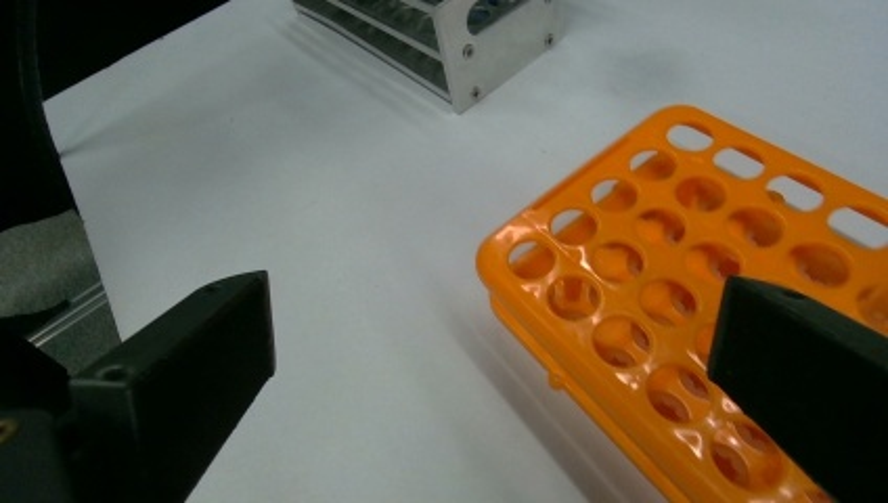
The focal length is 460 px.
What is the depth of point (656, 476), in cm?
14.8
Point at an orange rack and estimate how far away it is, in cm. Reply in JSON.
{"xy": [673, 275], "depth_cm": 15.9}
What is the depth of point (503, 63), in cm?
30.3
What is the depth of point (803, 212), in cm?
16.2
